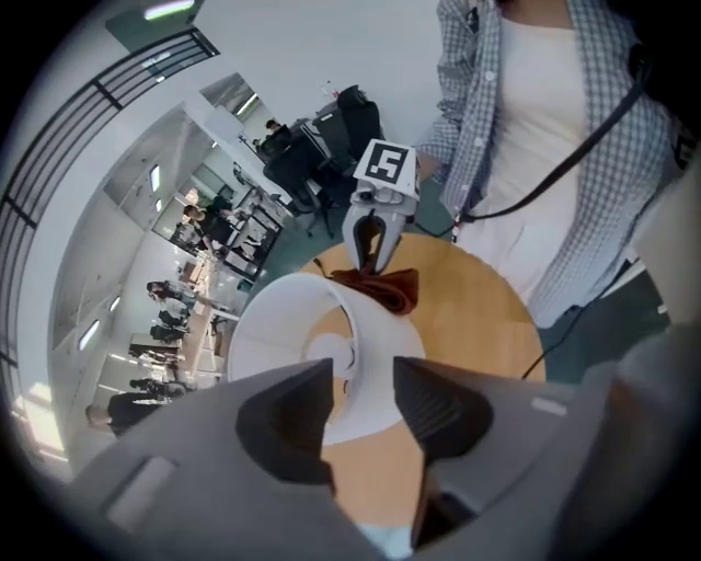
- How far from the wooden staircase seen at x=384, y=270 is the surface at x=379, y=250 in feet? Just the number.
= Not in the image.
- Is the surface at x=482, y=327 more in the foreground than the surface at x=276, y=249? Answer yes or no.
= Yes.
- Find any cloth and give the pixel.
= x=378, y=287
- So how far away from us is the surface at x=294, y=240 in this picture in feet? Just the number.
= 6.9
